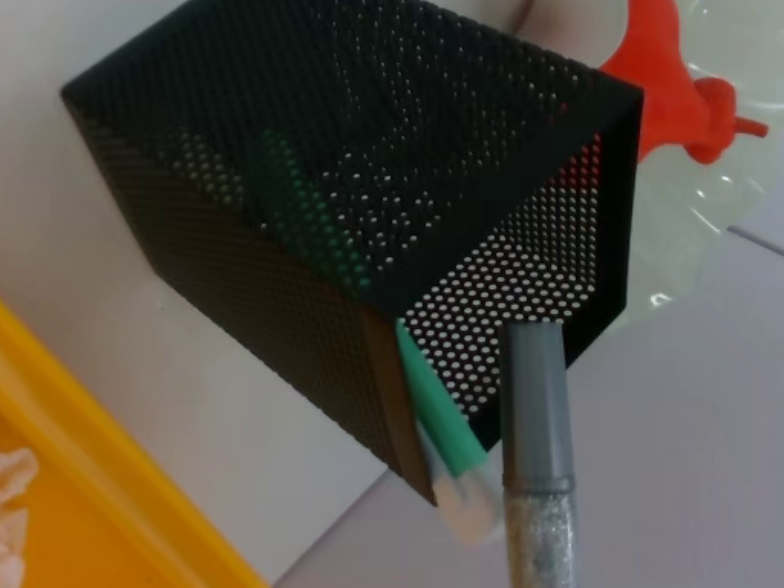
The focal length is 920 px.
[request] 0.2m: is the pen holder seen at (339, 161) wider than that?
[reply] Nope
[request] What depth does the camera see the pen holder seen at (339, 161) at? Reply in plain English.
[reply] The range from the camera to the pen holder seen at (339, 161) is 0.183m.
